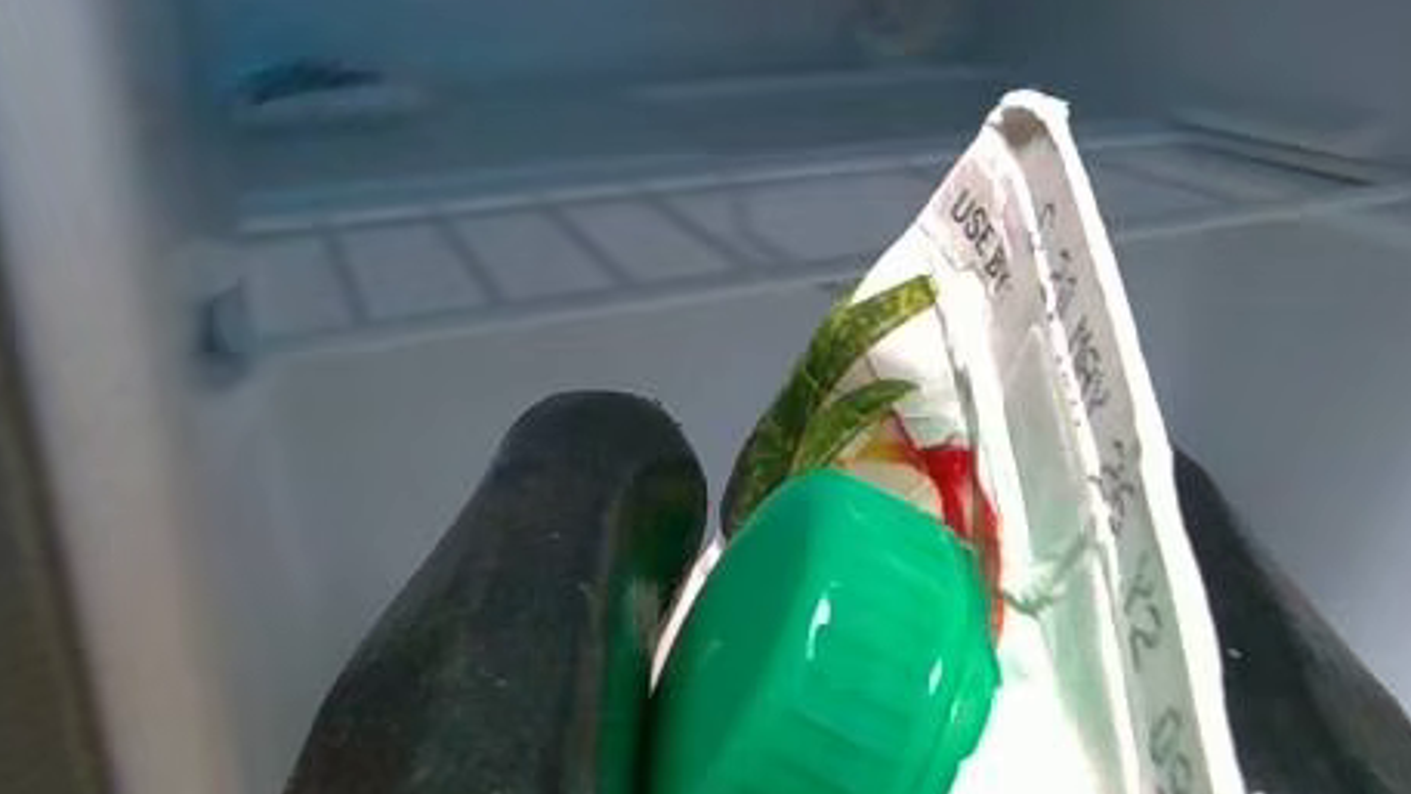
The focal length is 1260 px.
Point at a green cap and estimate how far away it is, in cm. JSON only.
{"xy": [819, 702], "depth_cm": 6.9}
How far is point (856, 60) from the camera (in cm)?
54.5
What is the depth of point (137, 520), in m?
0.16
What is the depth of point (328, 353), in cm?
26.8
